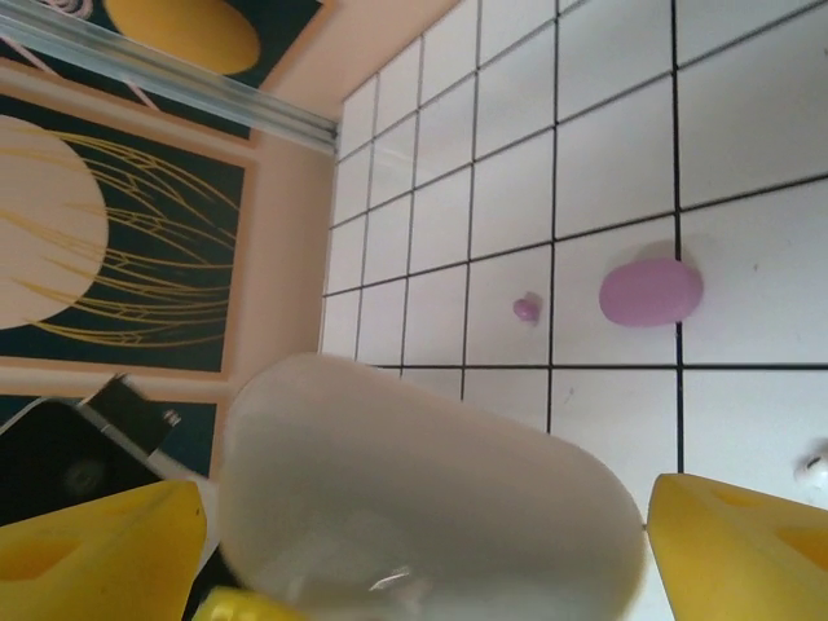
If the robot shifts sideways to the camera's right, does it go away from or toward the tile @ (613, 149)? toward
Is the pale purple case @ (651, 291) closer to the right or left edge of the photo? right
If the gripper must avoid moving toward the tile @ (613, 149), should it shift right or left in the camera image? left
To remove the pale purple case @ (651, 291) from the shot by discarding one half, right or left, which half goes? right
